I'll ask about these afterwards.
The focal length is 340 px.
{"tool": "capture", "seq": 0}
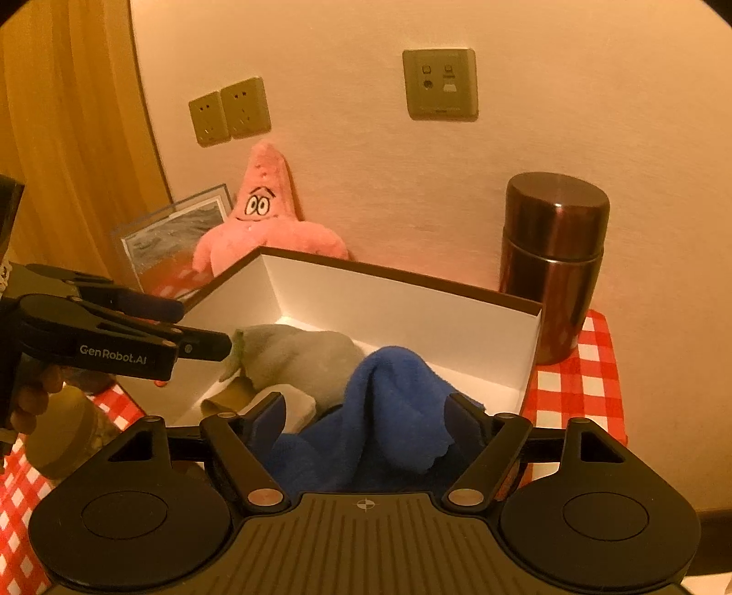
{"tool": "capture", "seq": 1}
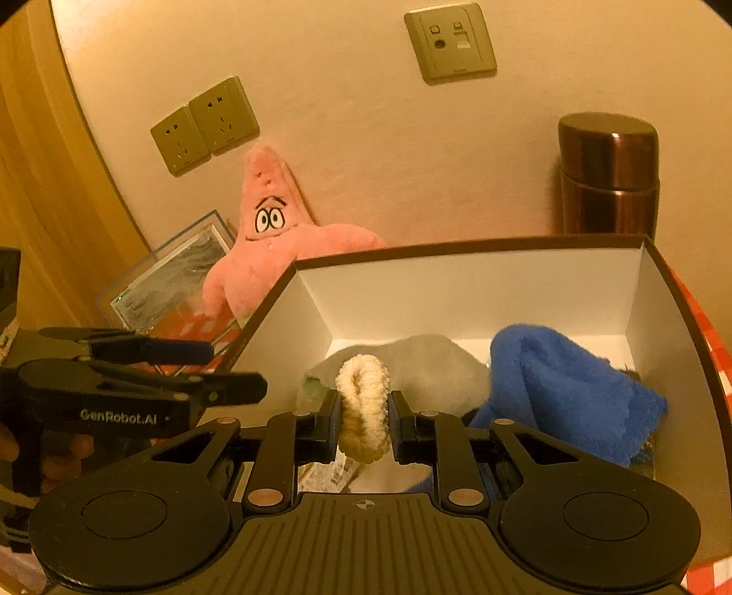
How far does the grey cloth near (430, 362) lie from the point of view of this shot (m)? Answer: I'd say 0.299 metres.
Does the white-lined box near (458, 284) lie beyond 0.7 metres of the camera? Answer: No.
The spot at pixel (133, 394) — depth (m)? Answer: Around 0.110 metres.
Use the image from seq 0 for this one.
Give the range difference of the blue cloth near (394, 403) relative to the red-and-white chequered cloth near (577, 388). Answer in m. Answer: -0.058 metres, approximately.
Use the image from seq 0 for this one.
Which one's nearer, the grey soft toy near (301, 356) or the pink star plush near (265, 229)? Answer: Pretty sure it's the grey soft toy.
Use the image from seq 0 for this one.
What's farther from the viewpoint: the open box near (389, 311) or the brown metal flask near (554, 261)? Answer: My answer is the open box.
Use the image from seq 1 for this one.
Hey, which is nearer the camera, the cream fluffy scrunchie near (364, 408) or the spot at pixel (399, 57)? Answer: The cream fluffy scrunchie near (364, 408) is nearer the lens.
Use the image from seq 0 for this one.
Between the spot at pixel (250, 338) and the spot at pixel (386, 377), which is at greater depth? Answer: The spot at pixel (250, 338) is the farther one.
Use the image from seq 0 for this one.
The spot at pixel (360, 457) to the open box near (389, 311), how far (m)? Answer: About 0.159 metres.
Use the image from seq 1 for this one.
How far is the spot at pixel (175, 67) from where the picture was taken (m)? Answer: Depth: 0.321 metres.
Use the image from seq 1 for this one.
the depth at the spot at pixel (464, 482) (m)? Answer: I'd say 0.067 metres.
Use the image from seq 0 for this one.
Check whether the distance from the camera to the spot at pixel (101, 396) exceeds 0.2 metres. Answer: Yes.
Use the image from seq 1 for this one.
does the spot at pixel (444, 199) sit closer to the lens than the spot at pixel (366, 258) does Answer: No.
